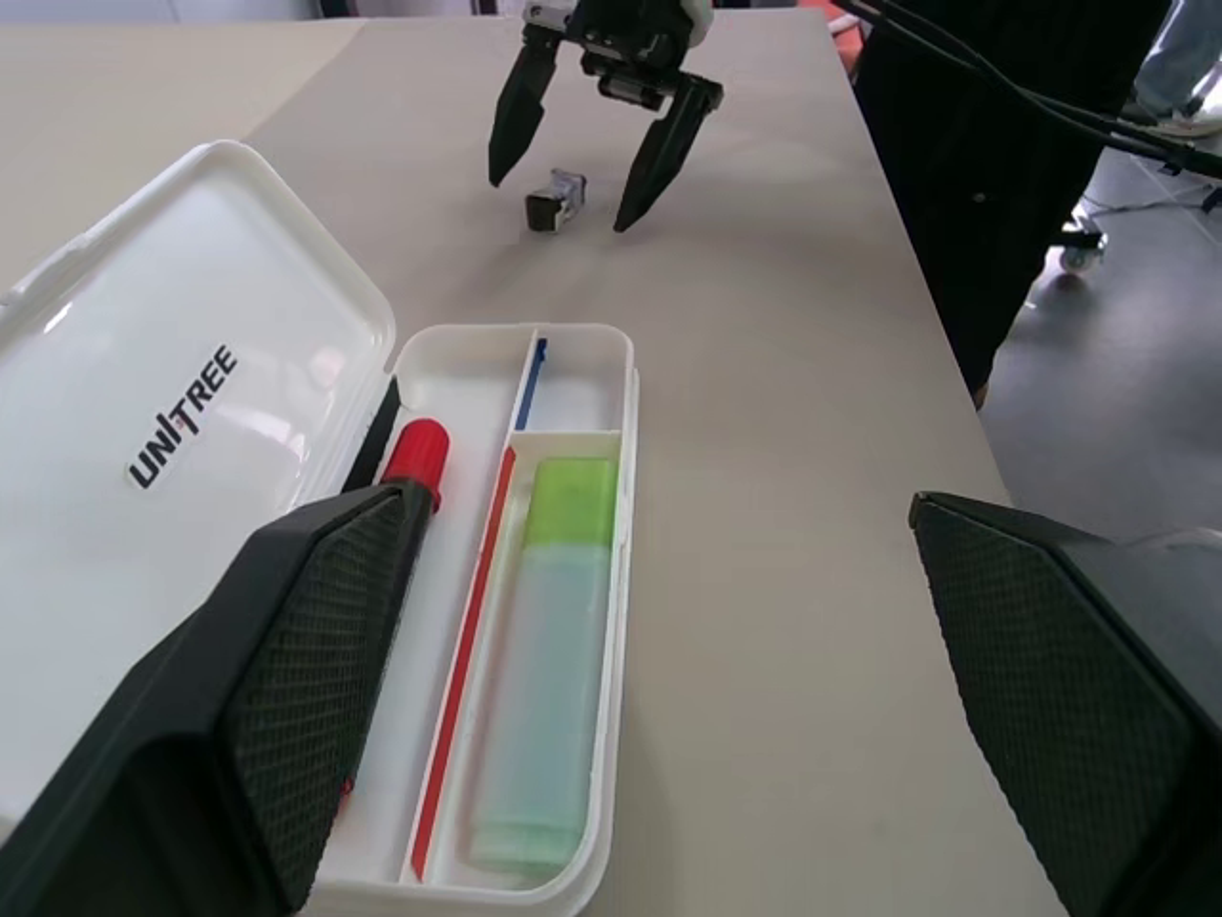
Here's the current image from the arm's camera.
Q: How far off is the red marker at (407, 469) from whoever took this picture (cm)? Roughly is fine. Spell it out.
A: twenty-five centimetres
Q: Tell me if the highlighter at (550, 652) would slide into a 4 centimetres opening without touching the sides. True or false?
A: true
